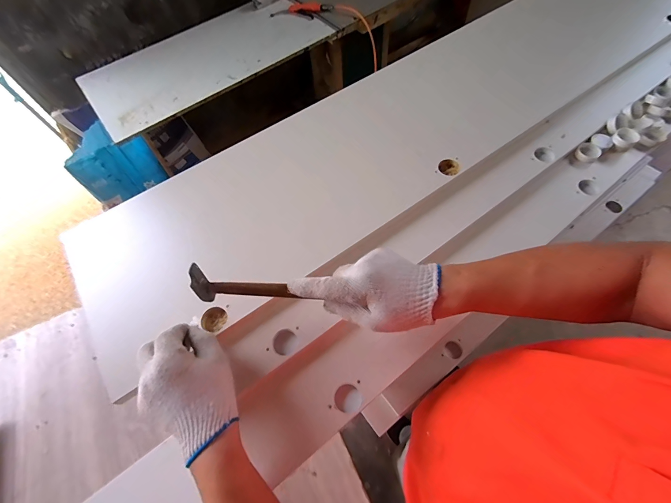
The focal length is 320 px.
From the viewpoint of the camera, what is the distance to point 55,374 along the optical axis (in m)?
0.766

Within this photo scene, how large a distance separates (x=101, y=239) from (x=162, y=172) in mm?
1046

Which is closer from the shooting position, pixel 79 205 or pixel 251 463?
pixel 251 463

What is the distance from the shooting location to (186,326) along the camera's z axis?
400 millimetres

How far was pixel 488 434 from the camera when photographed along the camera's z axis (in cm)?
31.3

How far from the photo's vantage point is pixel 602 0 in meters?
0.863

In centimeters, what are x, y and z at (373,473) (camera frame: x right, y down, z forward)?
(14.6, 84.7, 121.3)

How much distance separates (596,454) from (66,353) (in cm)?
102.4

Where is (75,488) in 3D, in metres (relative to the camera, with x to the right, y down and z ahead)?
(-0.517, 0.472, 0.634)

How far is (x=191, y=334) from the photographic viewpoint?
390 millimetres

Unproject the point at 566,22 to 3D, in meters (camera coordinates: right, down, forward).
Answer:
(0.666, -0.662, 0.919)

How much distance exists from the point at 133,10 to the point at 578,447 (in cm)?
205.9

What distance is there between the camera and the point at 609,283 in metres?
0.322

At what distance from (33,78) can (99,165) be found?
0.537 m

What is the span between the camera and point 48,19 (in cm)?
128.9

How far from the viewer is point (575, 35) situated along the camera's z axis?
0.935 m

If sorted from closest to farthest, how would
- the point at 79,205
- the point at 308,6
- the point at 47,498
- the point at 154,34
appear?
the point at 47,498 < the point at 308,6 < the point at 154,34 < the point at 79,205

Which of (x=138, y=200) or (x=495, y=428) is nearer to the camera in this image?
(x=495, y=428)

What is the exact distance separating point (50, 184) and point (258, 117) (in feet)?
4.598

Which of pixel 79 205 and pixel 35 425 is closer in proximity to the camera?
pixel 35 425

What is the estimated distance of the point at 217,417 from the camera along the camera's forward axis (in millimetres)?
326

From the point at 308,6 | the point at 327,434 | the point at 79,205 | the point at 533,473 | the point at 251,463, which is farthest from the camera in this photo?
the point at 79,205

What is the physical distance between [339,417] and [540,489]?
0.749ft
